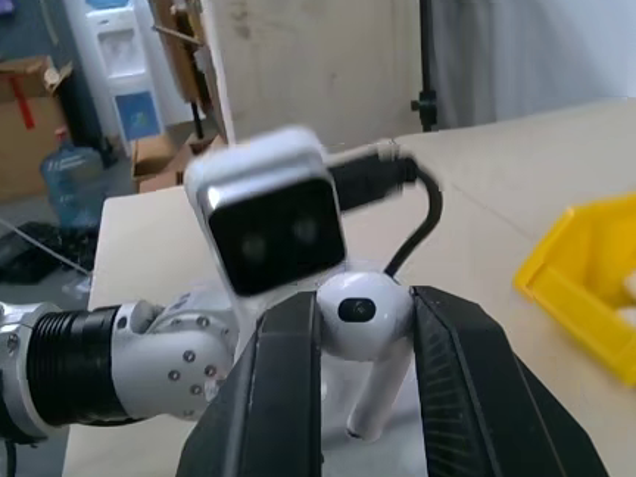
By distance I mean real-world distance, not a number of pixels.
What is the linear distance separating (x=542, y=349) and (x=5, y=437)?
1.014 feet

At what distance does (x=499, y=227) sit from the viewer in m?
0.538

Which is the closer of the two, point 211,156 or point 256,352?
point 256,352

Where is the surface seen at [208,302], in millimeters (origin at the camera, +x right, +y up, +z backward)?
(-51, -30, -271)

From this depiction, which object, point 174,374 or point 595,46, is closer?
point 174,374

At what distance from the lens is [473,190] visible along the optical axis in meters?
0.627

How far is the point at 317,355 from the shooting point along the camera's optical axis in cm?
7.5

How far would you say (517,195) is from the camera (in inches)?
23.77

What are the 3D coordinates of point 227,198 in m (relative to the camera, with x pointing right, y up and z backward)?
(-0.027, 0.012, -0.178)

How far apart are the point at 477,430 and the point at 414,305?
0.036 meters

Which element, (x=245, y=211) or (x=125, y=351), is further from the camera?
(x=125, y=351)

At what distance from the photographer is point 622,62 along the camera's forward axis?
0.894 m

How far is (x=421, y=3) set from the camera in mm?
1154

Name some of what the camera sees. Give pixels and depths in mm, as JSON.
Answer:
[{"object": "stemmed earbud", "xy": [364, 329], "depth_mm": 97}]

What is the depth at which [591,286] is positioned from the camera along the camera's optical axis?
40.1 cm

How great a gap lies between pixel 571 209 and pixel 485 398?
357 mm

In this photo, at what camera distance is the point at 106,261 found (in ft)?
1.942
